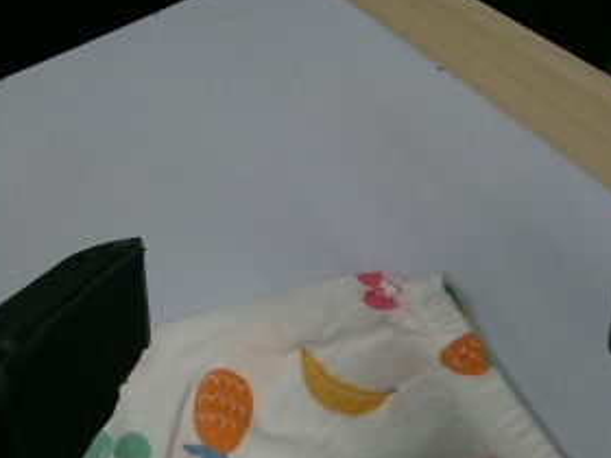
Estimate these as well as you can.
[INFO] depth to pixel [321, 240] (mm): 241
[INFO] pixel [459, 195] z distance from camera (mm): 243
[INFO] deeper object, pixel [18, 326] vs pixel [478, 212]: pixel [478, 212]
